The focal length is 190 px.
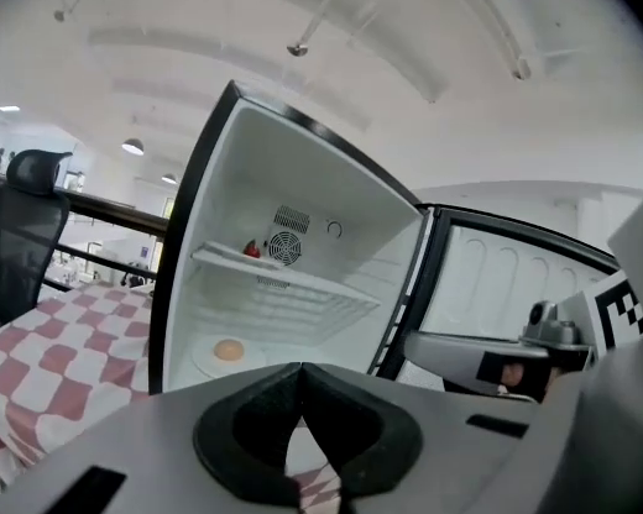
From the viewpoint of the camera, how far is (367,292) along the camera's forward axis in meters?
0.417

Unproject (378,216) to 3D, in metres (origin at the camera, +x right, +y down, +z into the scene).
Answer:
(0.127, -0.090, 0.408)

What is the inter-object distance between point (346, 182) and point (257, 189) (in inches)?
7.96

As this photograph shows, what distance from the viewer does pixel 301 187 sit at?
373 millimetres

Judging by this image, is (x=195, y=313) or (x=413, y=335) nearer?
(x=413, y=335)

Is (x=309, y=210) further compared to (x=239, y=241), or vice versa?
(x=309, y=210)

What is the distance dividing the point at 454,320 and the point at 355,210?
0.296 m

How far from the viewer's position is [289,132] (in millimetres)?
221

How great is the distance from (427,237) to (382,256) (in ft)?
0.335

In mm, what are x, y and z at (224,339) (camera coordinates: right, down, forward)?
(-226, 192, 374)

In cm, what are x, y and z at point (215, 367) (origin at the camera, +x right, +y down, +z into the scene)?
(-18.6, 19.6, 26.5)

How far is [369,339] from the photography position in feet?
1.216

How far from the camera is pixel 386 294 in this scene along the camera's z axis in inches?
14.83

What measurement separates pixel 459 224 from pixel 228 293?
1.618ft

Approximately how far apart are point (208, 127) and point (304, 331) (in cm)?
49.9

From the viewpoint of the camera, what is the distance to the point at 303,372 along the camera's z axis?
0.092m

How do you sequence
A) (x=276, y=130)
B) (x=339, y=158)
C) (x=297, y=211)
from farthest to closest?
(x=297, y=211), (x=339, y=158), (x=276, y=130)

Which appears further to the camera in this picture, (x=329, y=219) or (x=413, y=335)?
(x=329, y=219)

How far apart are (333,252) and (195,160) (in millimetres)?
394

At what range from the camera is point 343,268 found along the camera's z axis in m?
0.505

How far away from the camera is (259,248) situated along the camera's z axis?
0.407 metres

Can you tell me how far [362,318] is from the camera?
15.89 inches

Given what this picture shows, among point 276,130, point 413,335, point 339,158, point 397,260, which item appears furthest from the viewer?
point 397,260
